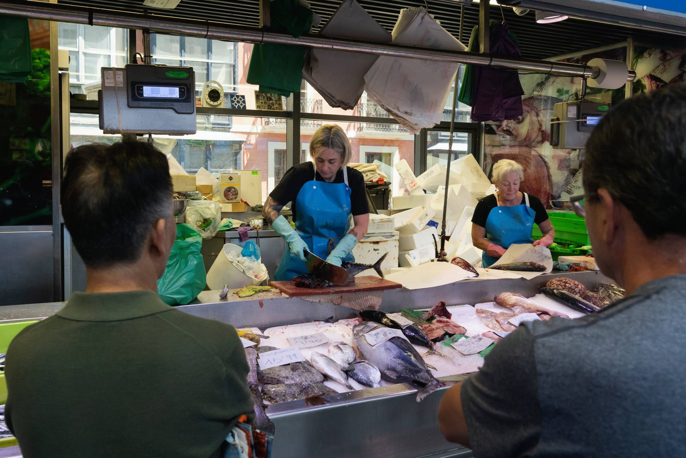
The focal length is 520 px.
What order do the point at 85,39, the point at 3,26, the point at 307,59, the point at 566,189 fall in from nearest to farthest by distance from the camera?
the point at 3,26 < the point at 307,59 < the point at 85,39 < the point at 566,189

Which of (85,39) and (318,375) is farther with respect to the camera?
(85,39)

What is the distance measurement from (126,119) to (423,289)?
1.99 metres

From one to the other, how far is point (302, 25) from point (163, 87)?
0.96 metres

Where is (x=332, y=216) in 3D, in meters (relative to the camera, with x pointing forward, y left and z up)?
(3.92, 0.08, 0.09)

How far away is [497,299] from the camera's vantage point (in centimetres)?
339

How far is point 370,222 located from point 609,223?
15.2 feet

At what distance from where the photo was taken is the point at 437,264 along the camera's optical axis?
3.65 metres

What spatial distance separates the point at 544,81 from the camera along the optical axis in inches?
317

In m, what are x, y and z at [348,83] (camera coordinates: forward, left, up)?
(3.89, -0.04, 1.08)

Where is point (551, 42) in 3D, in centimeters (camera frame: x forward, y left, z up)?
(659, -263, 235)

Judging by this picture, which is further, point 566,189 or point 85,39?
point 566,189

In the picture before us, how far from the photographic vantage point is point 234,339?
3.71 ft

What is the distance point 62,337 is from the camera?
1.01 metres

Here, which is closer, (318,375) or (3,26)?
(318,375)

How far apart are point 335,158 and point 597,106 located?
2472 mm

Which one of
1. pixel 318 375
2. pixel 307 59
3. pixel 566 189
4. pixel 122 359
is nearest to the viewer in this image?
pixel 122 359

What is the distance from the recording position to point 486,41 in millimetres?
3904

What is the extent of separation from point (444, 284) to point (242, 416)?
2288mm

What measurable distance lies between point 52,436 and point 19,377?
0.13 meters

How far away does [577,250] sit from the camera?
5.46 meters

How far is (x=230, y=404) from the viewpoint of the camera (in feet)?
3.68

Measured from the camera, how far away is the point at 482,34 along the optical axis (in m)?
3.92
